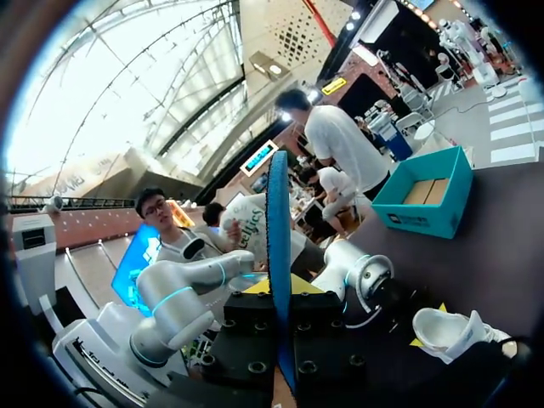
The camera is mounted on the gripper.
> Next, the distance between the point at (273, 136) and the point at (158, 107). Give it in meters. No need to be exact. Return JSON.
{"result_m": 4.9}
> Next, the distance between the point at (212, 250) and the point at (311, 90). Give it in meters. No need to be exact. Return JSON.
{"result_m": 6.7}
> Next, the distance between the point at (188, 136) and the point at (205, 140). Give it in meters. No need to be exact. Return JSON.
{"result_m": 0.9}
> Figure out whether the point at (205, 140) or the point at (188, 136) is nearer the camera. Return JSON.
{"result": "point at (188, 136)"}
